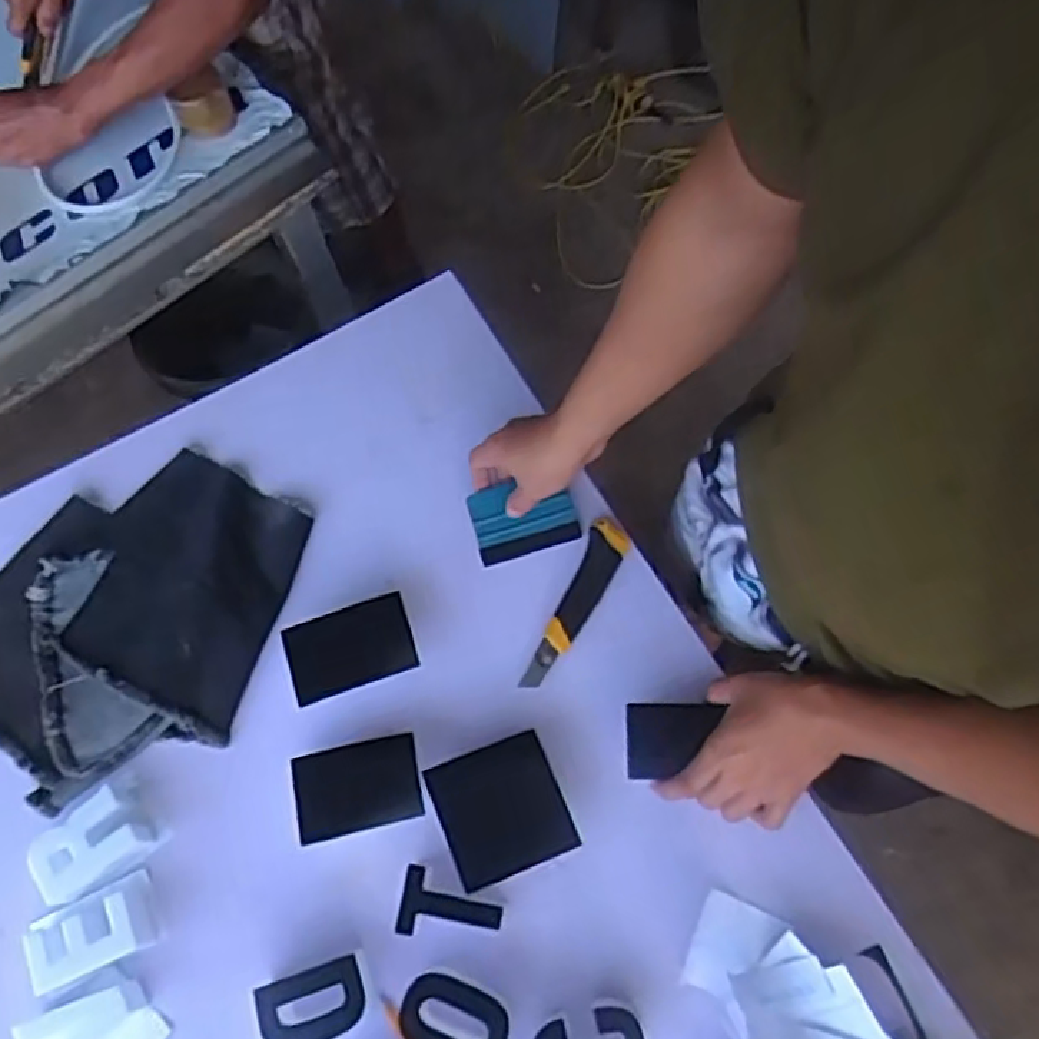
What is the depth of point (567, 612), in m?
0.81
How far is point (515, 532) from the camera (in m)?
0.83
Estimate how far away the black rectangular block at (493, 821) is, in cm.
72.9
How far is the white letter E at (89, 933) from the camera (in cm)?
71.7
